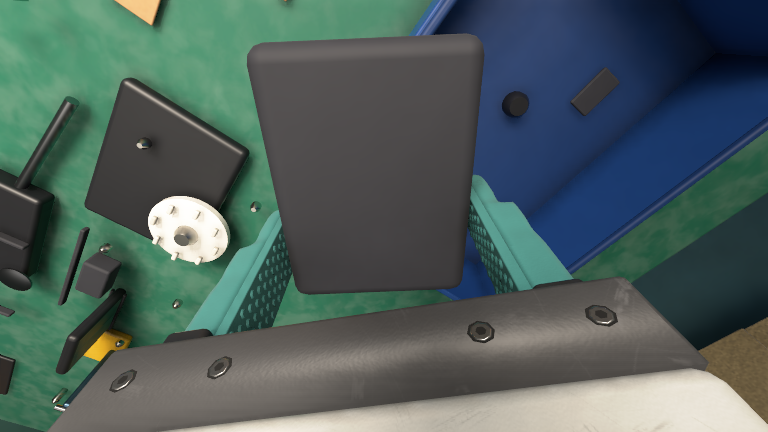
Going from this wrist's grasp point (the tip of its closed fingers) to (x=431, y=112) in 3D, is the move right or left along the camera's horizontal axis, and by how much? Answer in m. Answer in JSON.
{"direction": "right", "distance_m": 0.019}

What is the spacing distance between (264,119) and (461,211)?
7.6cm

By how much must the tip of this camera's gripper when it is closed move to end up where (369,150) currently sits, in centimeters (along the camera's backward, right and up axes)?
(4.5, -0.2, 2.0)

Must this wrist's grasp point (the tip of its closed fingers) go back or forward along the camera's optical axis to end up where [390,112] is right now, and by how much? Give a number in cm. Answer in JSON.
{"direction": "back", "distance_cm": 5.0}

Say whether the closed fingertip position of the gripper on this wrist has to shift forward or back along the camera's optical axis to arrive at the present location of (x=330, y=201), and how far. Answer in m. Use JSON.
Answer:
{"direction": "back", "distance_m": 0.036}

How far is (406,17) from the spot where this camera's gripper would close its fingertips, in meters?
0.378

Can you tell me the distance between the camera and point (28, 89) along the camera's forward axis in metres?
0.469

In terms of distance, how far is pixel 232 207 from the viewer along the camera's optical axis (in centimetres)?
56.9

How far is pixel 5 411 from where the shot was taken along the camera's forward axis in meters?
0.907

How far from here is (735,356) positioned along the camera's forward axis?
2.975ft

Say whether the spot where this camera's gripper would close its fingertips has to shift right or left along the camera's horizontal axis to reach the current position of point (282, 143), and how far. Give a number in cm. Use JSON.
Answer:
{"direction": "left", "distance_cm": 3.1}

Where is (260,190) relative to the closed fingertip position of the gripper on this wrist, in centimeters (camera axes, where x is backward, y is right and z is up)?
(-39.9, -21.2, 4.2)

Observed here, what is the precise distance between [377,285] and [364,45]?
0.091 meters

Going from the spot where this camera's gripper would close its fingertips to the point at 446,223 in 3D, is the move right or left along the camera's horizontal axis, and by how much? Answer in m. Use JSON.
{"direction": "right", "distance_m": 0.027}

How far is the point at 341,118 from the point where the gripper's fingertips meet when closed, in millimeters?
59

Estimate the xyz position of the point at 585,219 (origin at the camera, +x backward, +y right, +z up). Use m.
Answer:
(-0.466, 0.297, -0.005)

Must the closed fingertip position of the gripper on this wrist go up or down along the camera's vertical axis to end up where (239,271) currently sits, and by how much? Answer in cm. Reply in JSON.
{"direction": "down", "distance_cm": 2.2}

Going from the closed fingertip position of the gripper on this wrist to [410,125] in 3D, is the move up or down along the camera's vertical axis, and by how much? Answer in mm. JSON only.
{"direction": "up", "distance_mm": 27}

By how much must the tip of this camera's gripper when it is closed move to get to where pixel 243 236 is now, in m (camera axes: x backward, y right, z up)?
(-0.448, -0.263, -0.041)

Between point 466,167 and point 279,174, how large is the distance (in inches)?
2.61
